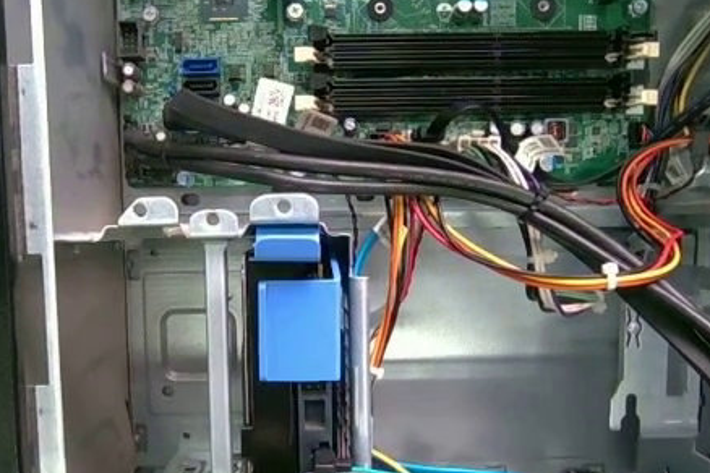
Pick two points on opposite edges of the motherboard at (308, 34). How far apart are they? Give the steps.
Physical size: about 23.8 cm
Edge pixels: (119, 34), (649, 34)
Size in pixels = 649 - 119 = 530 px
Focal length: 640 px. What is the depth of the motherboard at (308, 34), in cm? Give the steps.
Distance = focal length * physical size / size in pixels = 640 * 23.8 / 530 = 28.7 cm
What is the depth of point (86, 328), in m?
0.26
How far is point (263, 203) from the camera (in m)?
0.16
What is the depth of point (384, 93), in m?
0.29
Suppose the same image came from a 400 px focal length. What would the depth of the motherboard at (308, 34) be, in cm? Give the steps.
Distance = focal length * physical size / size in pixels = 400 * 23.8 / 530 = 18.0 cm
